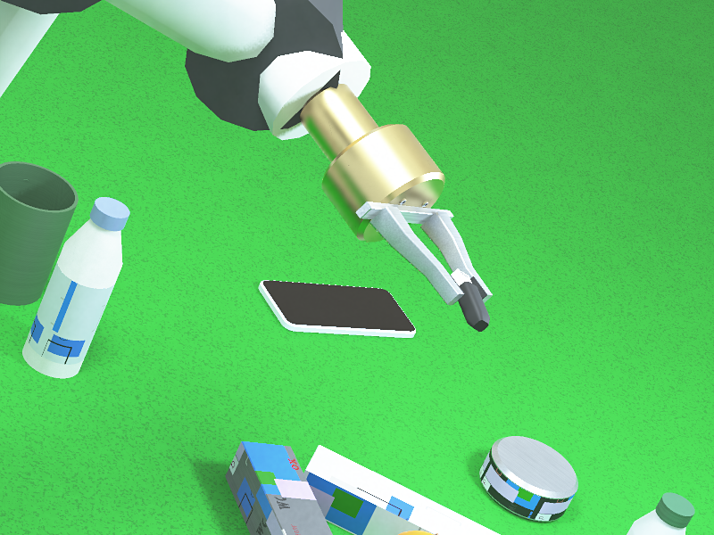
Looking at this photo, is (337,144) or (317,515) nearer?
(337,144)

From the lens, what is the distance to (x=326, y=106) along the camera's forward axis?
1544 millimetres

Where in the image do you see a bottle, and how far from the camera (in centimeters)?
(78,292), 187.3 centimeters

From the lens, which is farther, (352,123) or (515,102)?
(515,102)

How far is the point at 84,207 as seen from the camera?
2.171 meters

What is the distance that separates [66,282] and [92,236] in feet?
0.149

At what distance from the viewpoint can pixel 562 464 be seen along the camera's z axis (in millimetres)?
2051

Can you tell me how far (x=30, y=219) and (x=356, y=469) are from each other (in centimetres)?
34.8

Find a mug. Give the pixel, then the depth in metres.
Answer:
[30, 228], 1.940 metres

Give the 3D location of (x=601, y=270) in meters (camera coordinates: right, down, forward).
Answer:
(0.267, 0.003, 2.497)

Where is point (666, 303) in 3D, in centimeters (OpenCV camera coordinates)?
(33.8, 4.0, 249.2)

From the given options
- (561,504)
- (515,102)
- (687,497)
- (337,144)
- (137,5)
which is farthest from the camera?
(515,102)

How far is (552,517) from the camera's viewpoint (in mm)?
2021

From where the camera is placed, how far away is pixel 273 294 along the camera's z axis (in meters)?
2.157

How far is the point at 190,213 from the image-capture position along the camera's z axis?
2242 mm

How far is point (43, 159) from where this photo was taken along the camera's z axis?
2218 mm

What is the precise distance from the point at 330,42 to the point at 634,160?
1.305 metres

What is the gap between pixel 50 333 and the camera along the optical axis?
1.895m

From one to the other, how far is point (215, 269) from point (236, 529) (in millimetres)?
395
